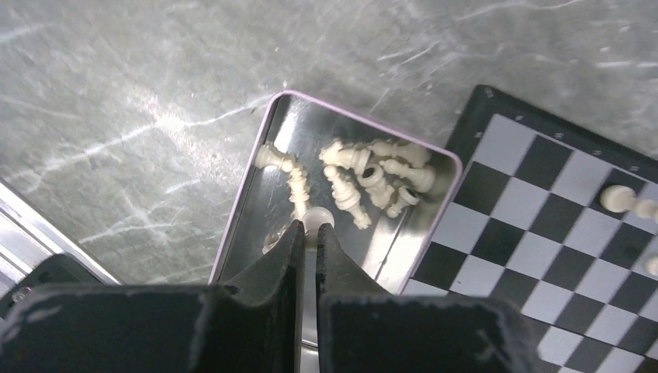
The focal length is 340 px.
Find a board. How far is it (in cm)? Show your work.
Pixel: (531, 246)
Endpoints: (526, 316), (605, 139)
Size in the image = √((605 − 526)² + (316 − 139)²) = 194 px
Physical size ≈ 14.3 cm
Depth = focal length × physical size ÷ size in the image = 340 × 14.3 ÷ 194 = 25.1 cm
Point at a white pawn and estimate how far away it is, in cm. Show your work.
Pixel: (346, 194)
Endpoints: (335, 201), (358, 192)
Size in the image = √((358 − 335)² + (201 − 192)²) = 25 px
Physical size ≈ 1.7 cm
Depth = focal length × physical size ÷ size in the image = 340 × 1.7 ÷ 25 = 23.1 cm
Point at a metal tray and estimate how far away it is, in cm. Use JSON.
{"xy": [305, 122], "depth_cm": 22.5}
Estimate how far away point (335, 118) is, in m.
0.224
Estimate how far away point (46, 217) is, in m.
0.240
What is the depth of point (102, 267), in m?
0.253
